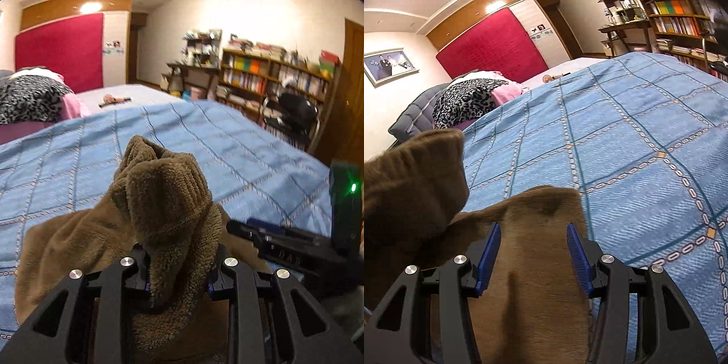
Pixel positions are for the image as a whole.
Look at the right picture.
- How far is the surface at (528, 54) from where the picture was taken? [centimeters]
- Around 264.1cm
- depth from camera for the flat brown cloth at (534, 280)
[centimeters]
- Around 11.9cm
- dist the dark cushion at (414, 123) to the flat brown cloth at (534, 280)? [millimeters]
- Around 1772mm
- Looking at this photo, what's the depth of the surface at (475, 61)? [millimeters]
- Around 2589mm
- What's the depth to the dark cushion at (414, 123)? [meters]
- Around 1.216m
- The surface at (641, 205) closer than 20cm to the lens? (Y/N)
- Y
